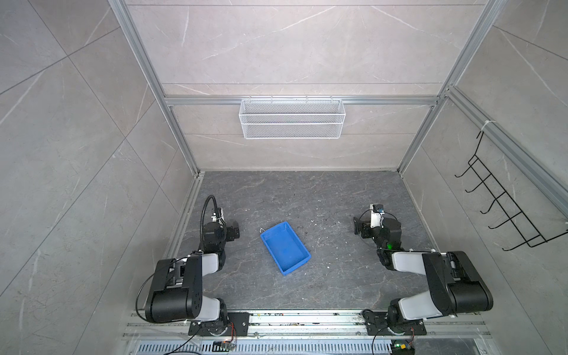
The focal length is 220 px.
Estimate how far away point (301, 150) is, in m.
1.166
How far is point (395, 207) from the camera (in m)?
1.082
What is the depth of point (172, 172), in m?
1.039
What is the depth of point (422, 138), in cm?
107.7
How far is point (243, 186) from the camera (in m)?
1.165
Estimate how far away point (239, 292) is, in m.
0.822
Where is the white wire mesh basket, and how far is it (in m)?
(271, 117), 0.928 m
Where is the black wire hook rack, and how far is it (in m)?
(516, 216), 0.638 m
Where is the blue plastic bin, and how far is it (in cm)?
(282, 242), 94.1 cm
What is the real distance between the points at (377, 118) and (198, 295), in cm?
101.0
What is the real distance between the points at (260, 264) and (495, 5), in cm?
120.6
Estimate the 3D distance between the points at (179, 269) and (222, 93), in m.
0.732
